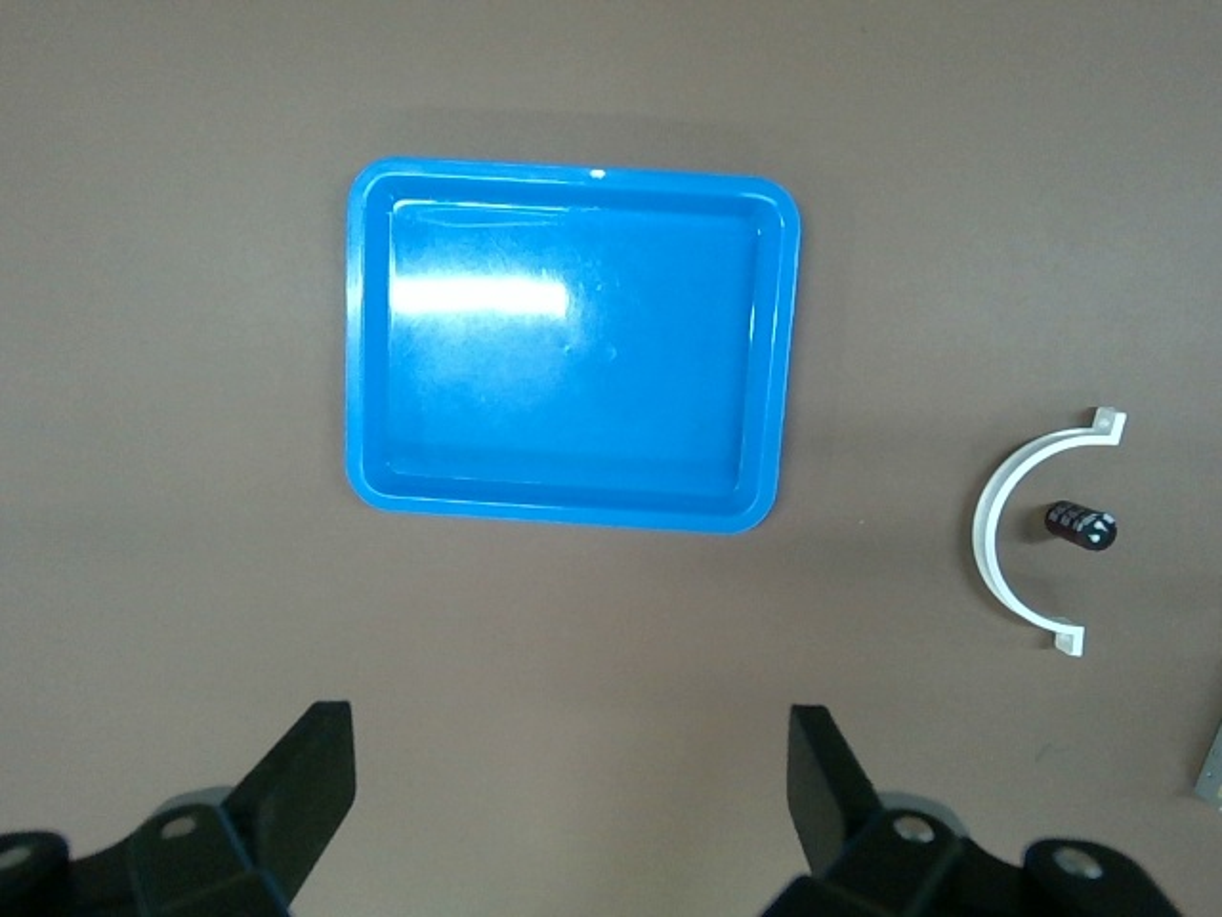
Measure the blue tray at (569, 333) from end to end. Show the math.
Physical span ≈ 33.4 cm
Opposite edges: (347, 330), (787, 358)
Span in pixels = √((787 − 347)² + (358 − 330)²) = 441 px
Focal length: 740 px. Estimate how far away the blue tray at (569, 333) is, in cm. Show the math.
Depth = focal length × physical span ÷ span in pixels = 740 × 33.4 ÷ 441 = 56.0 cm
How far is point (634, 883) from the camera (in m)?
0.653
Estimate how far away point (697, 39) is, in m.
0.545
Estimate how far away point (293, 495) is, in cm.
60.4
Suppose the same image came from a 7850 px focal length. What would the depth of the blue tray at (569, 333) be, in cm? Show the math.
Depth = focal length × physical span ÷ span in pixels = 7850 × 33.4 ÷ 441 = 594.5 cm
